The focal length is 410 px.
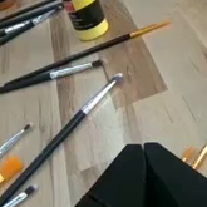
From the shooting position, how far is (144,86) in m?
0.328

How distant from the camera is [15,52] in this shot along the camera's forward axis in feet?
1.459

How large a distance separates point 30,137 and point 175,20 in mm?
177

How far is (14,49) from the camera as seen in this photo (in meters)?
0.451

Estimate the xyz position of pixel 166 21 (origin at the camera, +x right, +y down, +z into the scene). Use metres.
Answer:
(0.061, -0.079, 0.390)

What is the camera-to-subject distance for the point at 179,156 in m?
0.263

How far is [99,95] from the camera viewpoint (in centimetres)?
33.3

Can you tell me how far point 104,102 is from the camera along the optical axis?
0.329 meters

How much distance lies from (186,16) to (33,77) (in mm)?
157

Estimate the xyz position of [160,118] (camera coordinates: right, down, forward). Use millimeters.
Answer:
(41, 11, 295)

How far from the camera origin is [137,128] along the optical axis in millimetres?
295

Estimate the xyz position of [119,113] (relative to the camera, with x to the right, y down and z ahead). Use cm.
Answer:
(1.3, 0.7, 31.2)

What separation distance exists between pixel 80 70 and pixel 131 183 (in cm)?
29.9

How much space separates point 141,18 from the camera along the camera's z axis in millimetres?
410

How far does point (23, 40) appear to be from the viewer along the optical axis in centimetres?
45.9

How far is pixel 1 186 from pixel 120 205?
242 millimetres
